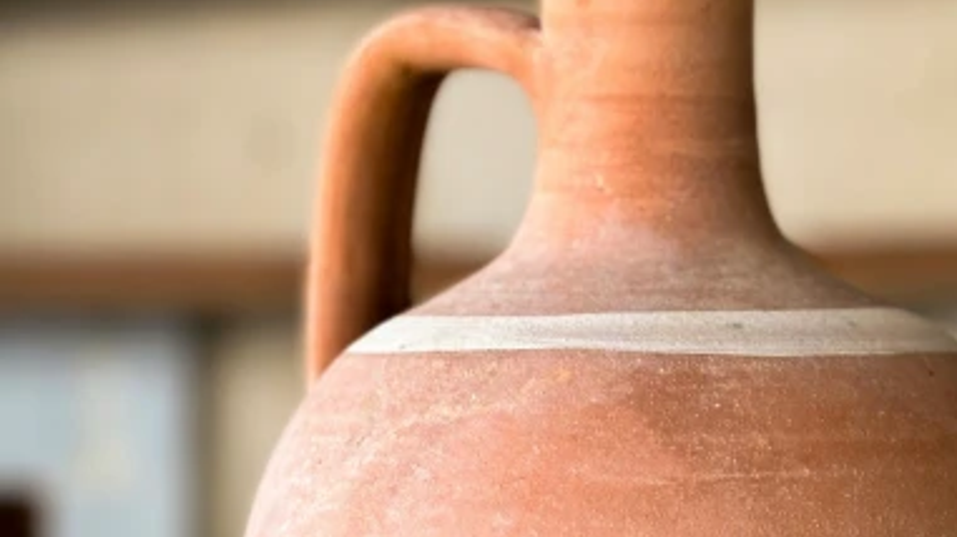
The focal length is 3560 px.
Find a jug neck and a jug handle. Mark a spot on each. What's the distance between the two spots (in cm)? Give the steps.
Jug neck: at (646, 89), depth ≈ 85.8 cm
Jug handle: at (390, 161), depth ≈ 91.8 cm
Offset in the image plane ≈ 6.8 cm
Depth offset = 91.8 − 85.8 = 6.0 cm
Total distance = √(offset in the image plane² + depth offset²) = √(6.8² + 6.0²) = 9.1 cm
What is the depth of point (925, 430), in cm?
81.5
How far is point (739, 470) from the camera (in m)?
0.789
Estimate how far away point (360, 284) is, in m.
0.918
